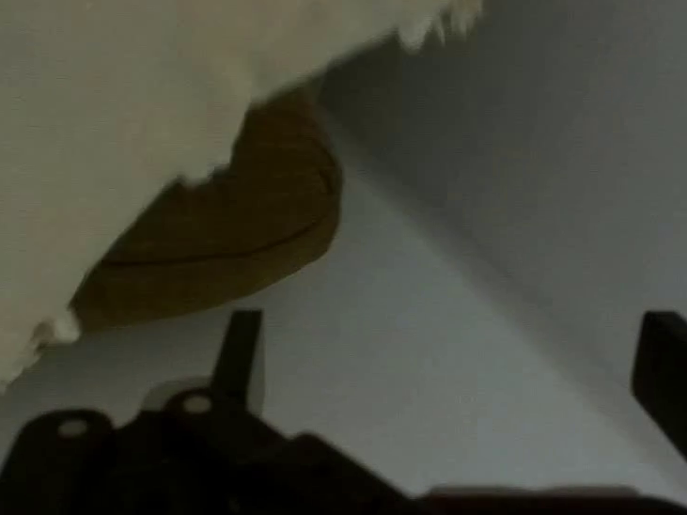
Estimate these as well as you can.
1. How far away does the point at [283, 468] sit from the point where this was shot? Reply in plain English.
It's 9.0 cm away.
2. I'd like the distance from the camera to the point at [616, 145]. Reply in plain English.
The point at [616, 145] sits about 53.9 cm away.
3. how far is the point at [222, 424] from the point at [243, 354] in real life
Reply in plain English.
2.6 cm
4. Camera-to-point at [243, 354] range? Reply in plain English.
That's 13.4 cm.
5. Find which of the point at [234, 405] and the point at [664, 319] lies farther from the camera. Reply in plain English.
I'd go with the point at [664, 319].
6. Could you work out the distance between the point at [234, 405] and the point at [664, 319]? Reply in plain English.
About 9.8 cm apart.
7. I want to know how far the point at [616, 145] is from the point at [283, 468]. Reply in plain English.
Close to 51.1 cm.
